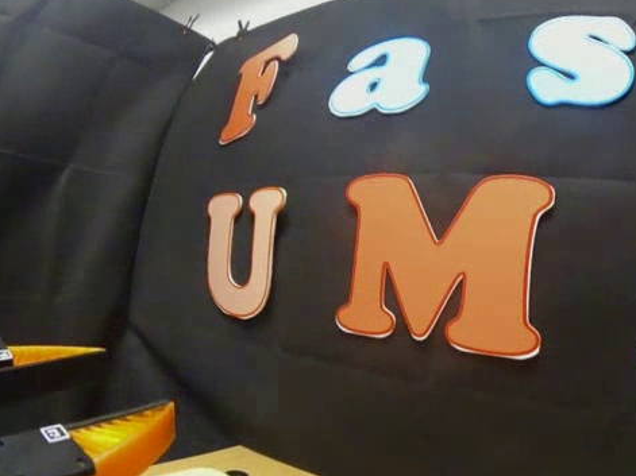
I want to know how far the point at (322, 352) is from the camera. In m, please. approximately 0.787 meters
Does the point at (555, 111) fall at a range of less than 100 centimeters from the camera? yes
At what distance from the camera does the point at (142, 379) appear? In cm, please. approximately 116.5 centimeters
